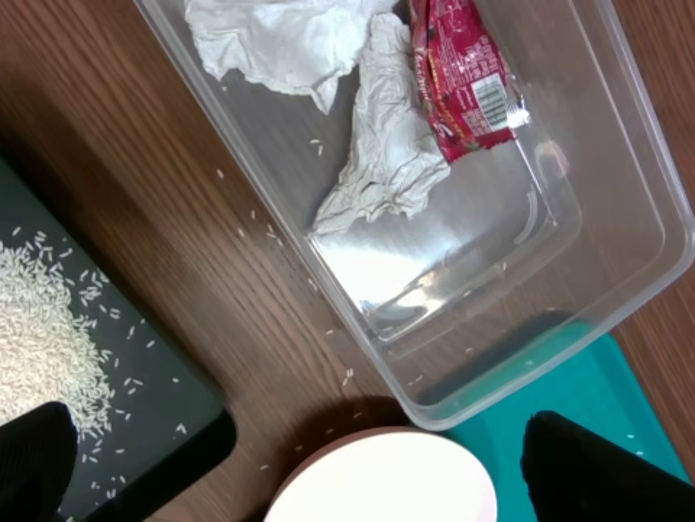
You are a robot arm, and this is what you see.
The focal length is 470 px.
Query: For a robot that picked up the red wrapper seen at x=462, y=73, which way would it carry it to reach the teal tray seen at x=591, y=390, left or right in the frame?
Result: right
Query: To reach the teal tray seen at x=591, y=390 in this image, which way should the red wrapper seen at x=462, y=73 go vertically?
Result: down
